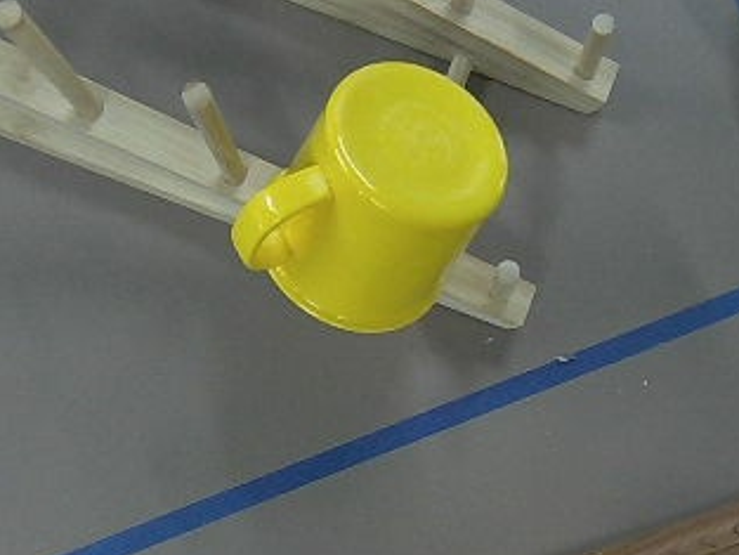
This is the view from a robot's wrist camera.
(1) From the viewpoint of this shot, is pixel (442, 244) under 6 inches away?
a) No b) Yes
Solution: a)
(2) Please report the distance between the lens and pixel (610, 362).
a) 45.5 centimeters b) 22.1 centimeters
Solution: a)
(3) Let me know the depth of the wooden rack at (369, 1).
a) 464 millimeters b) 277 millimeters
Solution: a)
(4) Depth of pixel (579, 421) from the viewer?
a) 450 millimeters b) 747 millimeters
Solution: a)
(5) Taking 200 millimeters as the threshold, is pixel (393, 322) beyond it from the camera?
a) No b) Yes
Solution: b)
